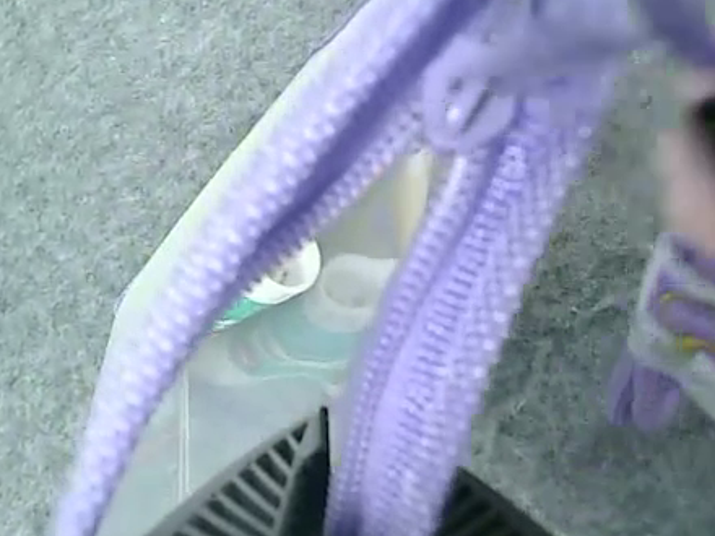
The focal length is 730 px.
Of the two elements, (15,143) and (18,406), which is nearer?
(18,406)

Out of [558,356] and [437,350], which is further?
[558,356]

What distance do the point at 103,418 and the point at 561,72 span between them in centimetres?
5.9

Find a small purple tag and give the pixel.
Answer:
[709,348]

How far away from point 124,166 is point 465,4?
27.0cm

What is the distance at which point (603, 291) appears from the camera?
8.82 inches

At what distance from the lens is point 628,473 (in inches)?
7.92

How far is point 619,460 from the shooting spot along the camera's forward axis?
20.3 cm

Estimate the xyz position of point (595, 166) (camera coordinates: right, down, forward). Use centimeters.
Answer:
(7.9, -3.3, 24.2)

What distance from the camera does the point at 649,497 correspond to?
0.20m

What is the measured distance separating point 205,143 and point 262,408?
11.4 centimetres

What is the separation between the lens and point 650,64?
24.9 cm

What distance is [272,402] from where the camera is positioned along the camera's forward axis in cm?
26.8

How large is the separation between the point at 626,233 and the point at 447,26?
17.1 cm

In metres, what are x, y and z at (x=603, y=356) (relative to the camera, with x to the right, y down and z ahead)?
(0.074, 0.027, 0.217)

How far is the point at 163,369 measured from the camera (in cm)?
7.7

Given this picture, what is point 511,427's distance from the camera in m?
0.22

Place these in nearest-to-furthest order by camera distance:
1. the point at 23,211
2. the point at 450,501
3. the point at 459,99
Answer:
the point at 459,99
the point at 450,501
the point at 23,211
